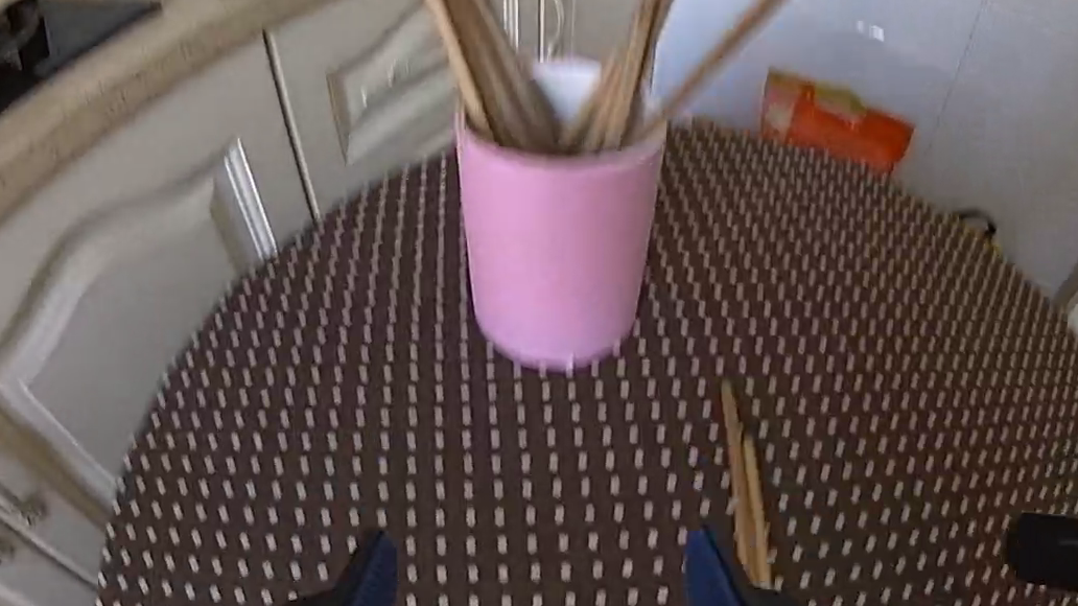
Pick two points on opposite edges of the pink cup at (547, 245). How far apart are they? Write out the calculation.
Real size ≈ 7.6 cm
Edge pixels: (465, 235), (646, 257)
Size in pixels = √((646 - 465)² + (257 - 235)²) = 182 px
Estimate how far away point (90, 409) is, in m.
0.445
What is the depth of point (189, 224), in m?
0.465
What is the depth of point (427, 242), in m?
0.352
